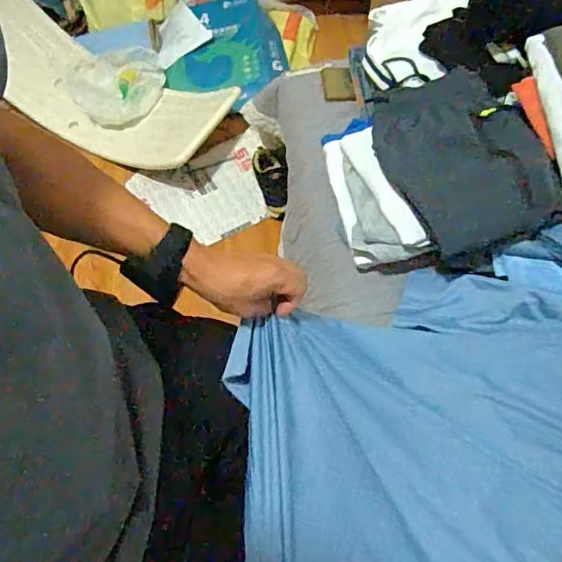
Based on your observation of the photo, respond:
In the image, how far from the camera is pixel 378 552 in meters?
0.585

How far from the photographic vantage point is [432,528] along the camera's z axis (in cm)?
61.3

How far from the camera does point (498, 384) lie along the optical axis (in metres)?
0.688

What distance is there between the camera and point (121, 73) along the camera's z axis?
1342 mm

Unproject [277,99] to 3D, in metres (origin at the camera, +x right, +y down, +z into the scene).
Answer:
(-0.013, -0.365, 1.033)

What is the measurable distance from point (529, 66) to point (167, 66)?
1.065 m

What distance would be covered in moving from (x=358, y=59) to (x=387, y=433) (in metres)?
0.605

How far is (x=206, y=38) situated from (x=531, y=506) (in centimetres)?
131.2

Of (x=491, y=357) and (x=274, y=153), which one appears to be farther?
(x=274, y=153)

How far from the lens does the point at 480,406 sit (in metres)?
0.675

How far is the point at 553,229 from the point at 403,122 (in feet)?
0.785

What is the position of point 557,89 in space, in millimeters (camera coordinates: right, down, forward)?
(341, -246, 693)

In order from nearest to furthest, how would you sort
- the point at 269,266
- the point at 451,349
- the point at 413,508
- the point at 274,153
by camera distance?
the point at 269,266, the point at 413,508, the point at 451,349, the point at 274,153

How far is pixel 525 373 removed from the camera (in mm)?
695

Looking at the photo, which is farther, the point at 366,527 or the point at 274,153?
the point at 274,153

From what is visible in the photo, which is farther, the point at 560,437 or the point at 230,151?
the point at 230,151

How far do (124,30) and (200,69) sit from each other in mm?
283

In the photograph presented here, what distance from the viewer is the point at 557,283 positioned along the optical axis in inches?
28.01

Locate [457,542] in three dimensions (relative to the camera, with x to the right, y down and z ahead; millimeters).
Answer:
(175, 262, 613)

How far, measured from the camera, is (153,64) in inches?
53.93

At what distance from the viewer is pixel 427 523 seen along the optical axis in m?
0.613

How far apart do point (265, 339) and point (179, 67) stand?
1137 millimetres

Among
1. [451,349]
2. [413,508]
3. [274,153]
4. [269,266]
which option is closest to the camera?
[269,266]
